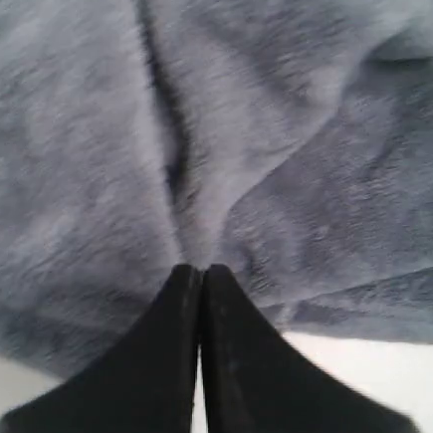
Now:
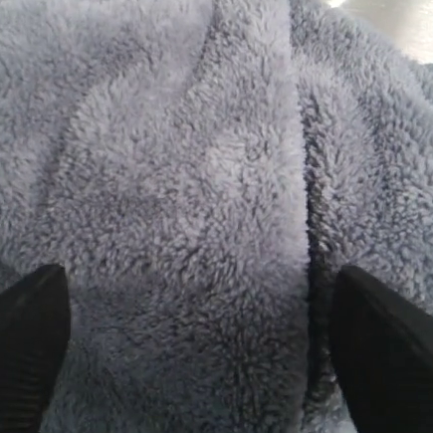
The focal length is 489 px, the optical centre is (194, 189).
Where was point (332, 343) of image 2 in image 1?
on the gripper
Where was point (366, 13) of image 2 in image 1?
out of view
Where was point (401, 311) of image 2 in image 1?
on the gripper
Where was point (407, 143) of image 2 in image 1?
out of view
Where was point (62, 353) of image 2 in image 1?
on the gripper
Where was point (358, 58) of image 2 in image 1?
out of view
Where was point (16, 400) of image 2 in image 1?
on the gripper
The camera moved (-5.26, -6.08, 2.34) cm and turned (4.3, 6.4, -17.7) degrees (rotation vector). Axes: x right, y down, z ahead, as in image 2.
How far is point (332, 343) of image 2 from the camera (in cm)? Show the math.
Match in image 1: it moves with the camera, so can't triangulate
Estimated depth ≈ 11.8 cm
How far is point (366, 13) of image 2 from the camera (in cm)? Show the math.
Match in image 1: out of view, so can't triangulate
Estimated depth ≈ 25.9 cm
